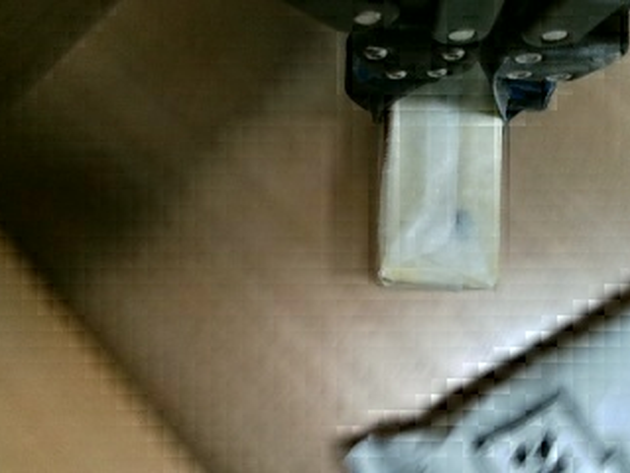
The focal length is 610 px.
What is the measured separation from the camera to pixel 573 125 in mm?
193

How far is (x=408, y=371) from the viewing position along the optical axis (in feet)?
0.611

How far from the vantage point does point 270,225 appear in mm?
194

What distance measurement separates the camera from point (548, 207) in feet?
0.624

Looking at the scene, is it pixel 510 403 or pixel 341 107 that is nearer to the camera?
pixel 510 403

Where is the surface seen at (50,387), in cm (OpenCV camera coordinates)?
(-4.1, 2.3, 9.6)

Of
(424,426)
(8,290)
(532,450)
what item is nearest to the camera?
(8,290)

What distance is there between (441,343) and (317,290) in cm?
4.1

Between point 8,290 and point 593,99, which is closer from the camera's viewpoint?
point 8,290

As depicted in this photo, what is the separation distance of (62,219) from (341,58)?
105 mm

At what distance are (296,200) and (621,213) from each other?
0.333 feet

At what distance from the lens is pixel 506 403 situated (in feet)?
0.539

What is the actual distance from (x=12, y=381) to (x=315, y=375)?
0.105 m

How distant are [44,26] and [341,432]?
15.2 cm

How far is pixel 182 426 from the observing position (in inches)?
7.34

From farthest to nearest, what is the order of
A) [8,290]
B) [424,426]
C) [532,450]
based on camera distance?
[424,426] > [532,450] > [8,290]

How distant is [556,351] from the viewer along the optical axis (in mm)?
174

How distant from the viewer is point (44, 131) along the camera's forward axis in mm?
200

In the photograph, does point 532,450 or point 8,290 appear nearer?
point 8,290

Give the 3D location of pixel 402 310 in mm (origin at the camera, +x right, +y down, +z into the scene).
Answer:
(27, 23, 189)

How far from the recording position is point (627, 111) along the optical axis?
193 millimetres

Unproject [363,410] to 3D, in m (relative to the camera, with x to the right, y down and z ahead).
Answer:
(0.015, 0.053, 0.185)

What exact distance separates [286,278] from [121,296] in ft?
0.172
